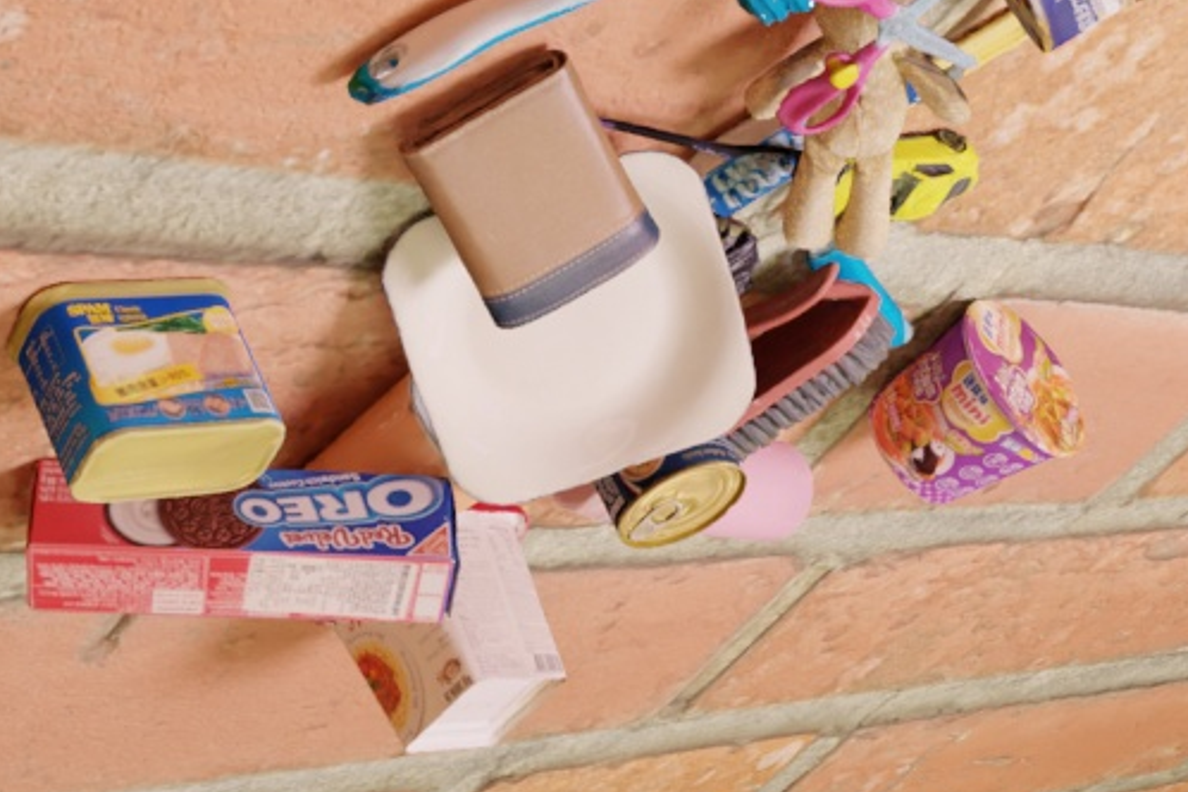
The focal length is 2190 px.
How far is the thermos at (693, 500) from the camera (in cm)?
131.3
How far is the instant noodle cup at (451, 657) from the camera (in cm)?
125.5
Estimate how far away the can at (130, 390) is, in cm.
97.2
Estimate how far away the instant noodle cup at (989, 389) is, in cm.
137.7
